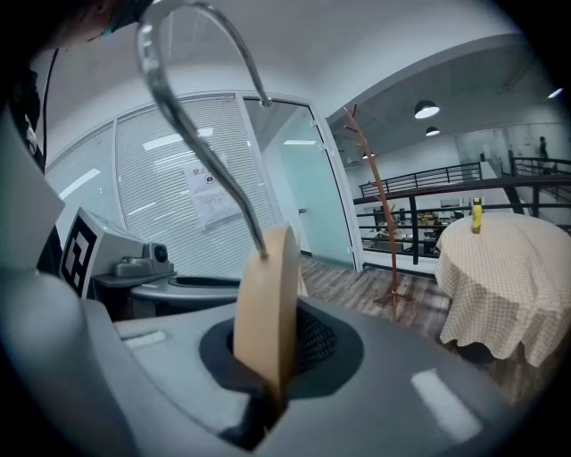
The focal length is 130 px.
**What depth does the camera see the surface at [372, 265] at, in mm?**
1746 mm

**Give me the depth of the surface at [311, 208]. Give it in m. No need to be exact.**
2.16 m

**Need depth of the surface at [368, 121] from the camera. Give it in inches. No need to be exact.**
162 in

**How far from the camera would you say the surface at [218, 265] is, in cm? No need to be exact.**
94 cm

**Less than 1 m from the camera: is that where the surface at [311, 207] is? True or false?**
false

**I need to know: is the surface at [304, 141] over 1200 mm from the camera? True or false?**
true

